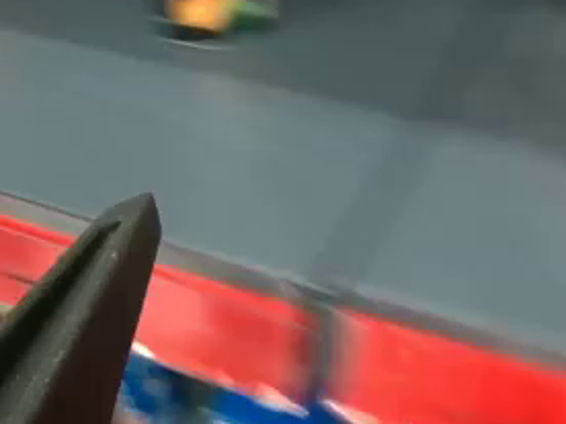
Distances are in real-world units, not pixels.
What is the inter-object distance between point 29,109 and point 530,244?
26.2 centimetres

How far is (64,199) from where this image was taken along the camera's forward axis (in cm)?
31.2

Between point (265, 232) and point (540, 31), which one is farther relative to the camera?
point (540, 31)

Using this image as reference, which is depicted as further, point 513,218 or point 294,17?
point 294,17

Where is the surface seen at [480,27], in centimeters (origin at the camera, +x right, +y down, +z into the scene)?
(12.0, -11.1, 39.4)

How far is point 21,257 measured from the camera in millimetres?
336

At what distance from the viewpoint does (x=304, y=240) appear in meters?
0.275

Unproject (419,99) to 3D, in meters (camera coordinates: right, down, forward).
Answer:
(0.071, -0.058, 0.342)

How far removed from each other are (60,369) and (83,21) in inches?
15.54

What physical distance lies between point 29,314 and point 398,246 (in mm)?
190

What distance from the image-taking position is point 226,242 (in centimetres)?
28.0

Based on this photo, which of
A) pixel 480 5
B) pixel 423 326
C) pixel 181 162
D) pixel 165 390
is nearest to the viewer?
pixel 423 326

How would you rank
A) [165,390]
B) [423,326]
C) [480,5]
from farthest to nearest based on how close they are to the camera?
[165,390] > [480,5] > [423,326]

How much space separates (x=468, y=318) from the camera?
239 millimetres

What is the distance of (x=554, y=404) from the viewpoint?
0.234 metres

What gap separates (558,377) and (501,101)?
0.521ft

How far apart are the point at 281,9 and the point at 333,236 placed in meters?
0.207

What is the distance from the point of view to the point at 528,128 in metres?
0.318

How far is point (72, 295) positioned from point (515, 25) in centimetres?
36.4

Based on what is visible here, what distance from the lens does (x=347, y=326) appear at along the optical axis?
0.264m

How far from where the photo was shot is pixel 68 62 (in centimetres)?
40.3

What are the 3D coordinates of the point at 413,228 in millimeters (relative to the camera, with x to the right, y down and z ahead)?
(55, 7, 273)
